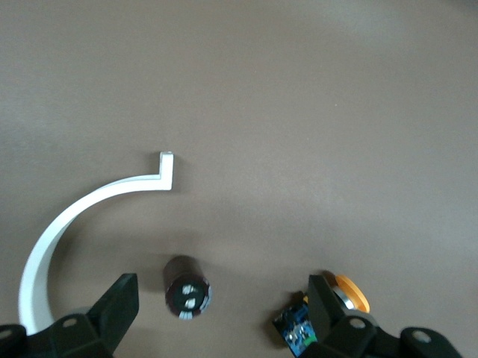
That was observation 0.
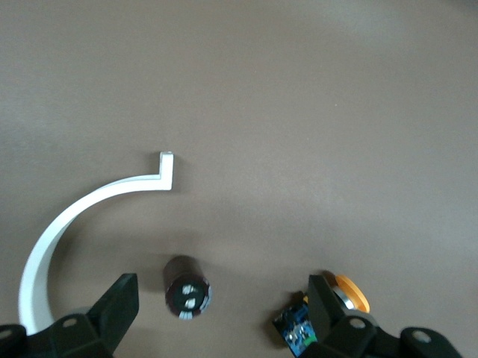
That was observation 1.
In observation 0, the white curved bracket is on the left.
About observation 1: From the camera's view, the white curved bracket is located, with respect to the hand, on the left.
